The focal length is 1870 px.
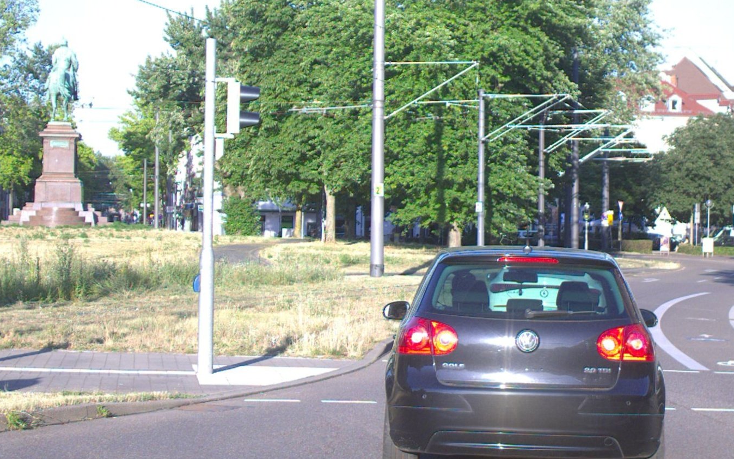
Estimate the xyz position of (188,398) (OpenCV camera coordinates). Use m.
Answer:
(-1.57, 1.47, 16.37)

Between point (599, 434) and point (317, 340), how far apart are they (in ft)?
44.2

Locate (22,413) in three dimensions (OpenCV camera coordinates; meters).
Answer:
(-2.59, 1.38, 14.05)

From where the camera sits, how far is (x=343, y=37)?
3129 inches

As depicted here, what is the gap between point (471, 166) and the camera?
79.3m

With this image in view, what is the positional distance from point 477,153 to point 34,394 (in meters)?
64.1

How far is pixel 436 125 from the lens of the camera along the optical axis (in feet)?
259

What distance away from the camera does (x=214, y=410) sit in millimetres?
15797

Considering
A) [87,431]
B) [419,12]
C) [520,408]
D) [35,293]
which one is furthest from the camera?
[419,12]

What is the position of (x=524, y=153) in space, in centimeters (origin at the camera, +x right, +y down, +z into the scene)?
(661, -317, 7816)

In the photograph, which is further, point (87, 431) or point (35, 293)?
point (35, 293)

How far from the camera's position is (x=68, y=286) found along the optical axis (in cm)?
3692

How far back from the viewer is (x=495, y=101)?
77.3 meters

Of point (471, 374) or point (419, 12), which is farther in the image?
point (419, 12)

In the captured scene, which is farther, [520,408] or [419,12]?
[419,12]

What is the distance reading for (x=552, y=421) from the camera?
1066cm

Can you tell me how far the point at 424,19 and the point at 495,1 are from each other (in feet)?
13.1

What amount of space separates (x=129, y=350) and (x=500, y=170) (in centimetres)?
5606

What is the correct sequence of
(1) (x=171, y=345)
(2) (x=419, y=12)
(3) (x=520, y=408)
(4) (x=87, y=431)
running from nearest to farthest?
(3) (x=520, y=408) → (4) (x=87, y=431) → (1) (x=171, y=345) → (2) (x=419, y=12)

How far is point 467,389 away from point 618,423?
0.87 m

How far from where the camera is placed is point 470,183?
7880 centimetres

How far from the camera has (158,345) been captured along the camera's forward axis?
23.3 m

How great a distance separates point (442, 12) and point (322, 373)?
57422 mm
